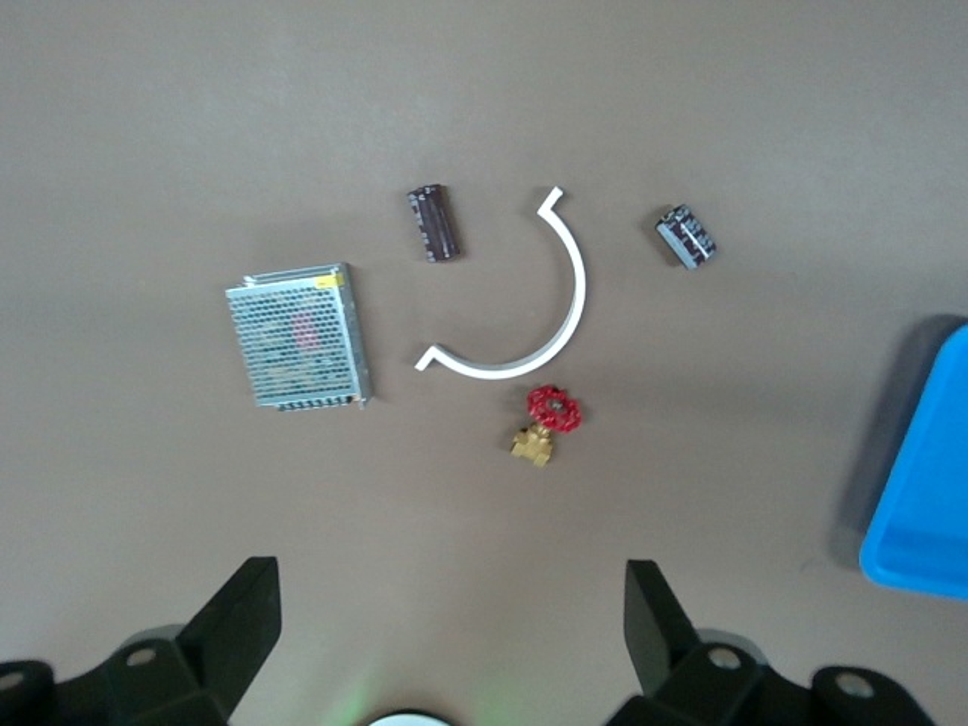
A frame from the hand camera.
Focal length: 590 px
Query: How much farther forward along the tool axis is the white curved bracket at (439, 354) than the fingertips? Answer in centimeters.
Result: Close to 36.7 centimeters.
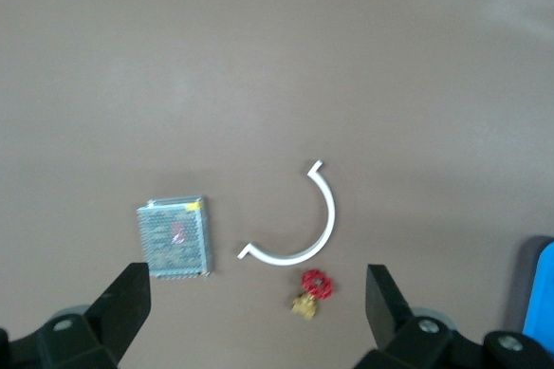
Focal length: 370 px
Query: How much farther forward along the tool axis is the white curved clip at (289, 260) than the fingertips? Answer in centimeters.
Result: Close to 40.5 centimeters.
